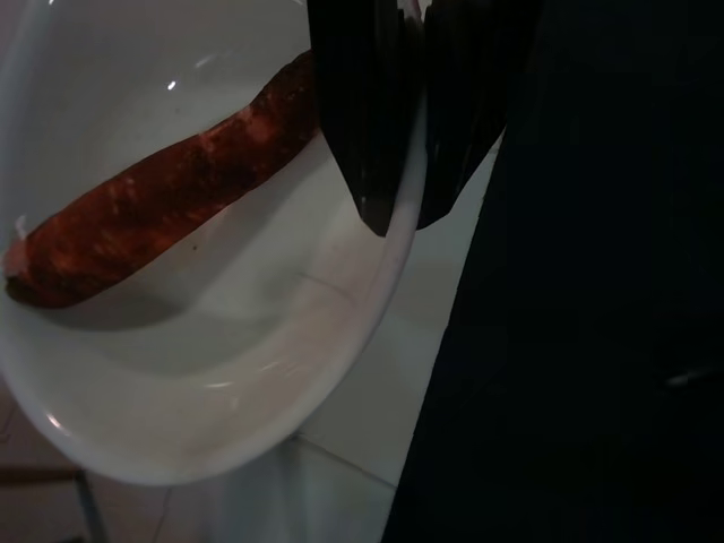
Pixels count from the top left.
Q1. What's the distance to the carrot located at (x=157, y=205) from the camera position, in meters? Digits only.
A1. 0.133

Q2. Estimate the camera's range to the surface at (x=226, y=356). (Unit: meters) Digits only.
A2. 0.138

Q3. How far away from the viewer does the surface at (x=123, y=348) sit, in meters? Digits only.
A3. 0.142

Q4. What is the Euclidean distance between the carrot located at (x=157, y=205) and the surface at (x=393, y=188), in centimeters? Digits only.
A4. 8.4

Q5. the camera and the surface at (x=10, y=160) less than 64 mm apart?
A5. No.

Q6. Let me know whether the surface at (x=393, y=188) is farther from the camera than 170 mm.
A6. No.

